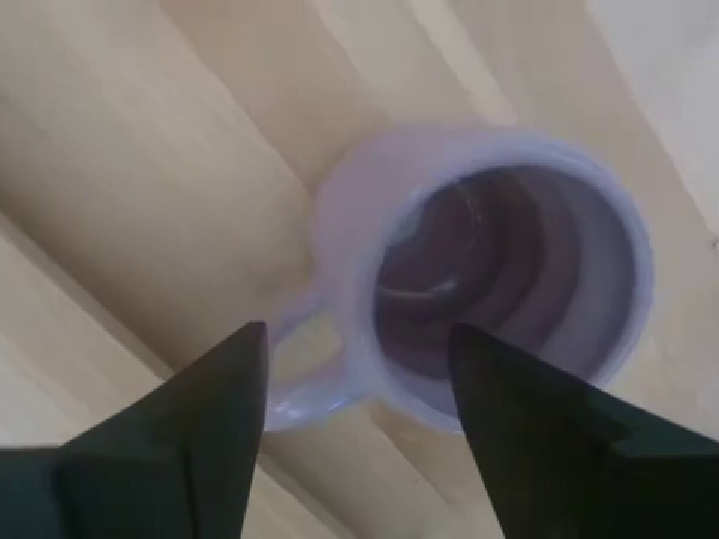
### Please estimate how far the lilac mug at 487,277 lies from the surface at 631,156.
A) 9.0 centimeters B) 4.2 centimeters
A

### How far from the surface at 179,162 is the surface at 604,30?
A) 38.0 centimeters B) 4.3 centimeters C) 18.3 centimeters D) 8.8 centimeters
C

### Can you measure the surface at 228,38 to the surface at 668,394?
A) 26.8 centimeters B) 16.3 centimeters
A

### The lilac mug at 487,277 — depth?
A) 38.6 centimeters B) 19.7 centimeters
B

